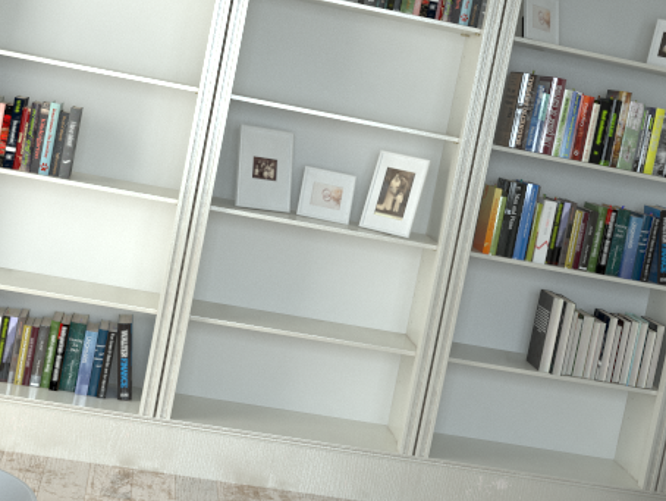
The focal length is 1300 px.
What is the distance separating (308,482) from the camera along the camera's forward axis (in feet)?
15.9

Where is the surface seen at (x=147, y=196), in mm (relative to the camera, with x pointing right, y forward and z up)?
(-664, 4672, 196)

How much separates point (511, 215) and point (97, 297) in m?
1.56

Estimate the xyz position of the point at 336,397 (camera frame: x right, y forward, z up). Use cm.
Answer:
(2, 522, -58)

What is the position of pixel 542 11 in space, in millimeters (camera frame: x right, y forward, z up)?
(793, 4880, 907)

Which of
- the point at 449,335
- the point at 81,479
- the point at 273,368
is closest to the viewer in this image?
the point at 81,479

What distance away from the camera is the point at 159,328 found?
4.71m

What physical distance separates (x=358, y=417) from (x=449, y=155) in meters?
1.12

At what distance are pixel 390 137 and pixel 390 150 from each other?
52mm

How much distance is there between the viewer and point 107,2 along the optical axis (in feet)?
16.0

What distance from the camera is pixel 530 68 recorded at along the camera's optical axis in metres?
5.12

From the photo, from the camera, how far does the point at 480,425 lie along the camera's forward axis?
5318 millimetres

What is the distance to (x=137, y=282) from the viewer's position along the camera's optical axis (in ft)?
16.6

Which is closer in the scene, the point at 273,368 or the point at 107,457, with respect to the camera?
the point at 107,457

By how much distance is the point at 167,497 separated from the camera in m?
4.54

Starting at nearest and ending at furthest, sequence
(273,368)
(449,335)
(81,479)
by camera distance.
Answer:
(81,479) → (449,335) → (273,368)

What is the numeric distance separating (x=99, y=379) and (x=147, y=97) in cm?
107

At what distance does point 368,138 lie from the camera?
5077 millimetres

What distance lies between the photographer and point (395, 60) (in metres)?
5.04

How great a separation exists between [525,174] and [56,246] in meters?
1.86

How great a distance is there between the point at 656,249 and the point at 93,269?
85.5 inches

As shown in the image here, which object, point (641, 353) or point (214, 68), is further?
point (641, 353)

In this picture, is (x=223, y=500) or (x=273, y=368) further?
(x=273, y=368)
